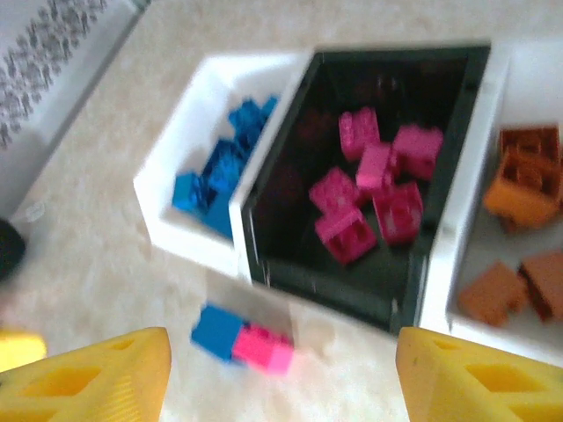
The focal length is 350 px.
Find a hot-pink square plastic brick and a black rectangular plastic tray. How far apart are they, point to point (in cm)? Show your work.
Hot-pink square plastic brick: pixel (398, 207), depth ≈ 24.2 cm
Black rectangular plastic tray: pixel (427, 87), depth ≈ 23.9 cm
Offset in the image plane ≈ 8.5 cm
Depth offset = 24.2 - 23.9 = 0.3 cm
Total distance = sqrt(offset in the image plane^2 + depth offset^2) = sqrt(8.5^2 + 0.3^2) = 8.5 cm
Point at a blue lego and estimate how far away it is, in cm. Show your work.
Position in the image: (215, 331)
Edge pixels: (209, 352), (228, 312)
Size in pixels = sqrt((228 - 209)^2 + (352 - 312)^2) = 44 px
True size ≈ 3.1 cm
Depth = focal length * true size / size in pixels = 350 * 3.1 / 44 = 24.7 cm
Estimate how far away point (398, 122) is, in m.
0.287
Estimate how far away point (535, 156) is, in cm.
21.8
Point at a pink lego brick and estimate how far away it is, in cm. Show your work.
Position in the image: (345, 232)
Edge pixels: (333, 214), (360, 257)
Size in pixels = sqrt((360 - 333)^2 + (257 - 214)^2) = 51 px
True size ≈ 3.9 cm
Depth = focal length * true size / size in pixels = 350 * 3.9 / 51 = 26.8 cm
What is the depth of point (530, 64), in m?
0.193
